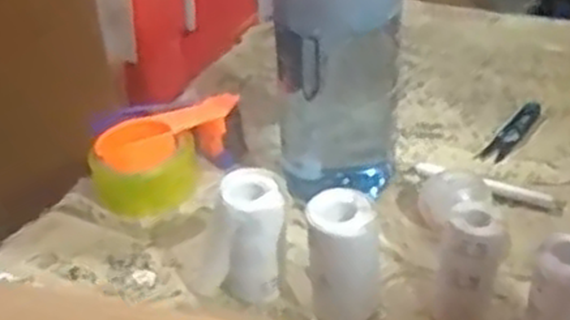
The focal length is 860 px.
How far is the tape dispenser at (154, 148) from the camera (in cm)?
85.1
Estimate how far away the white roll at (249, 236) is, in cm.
70.7
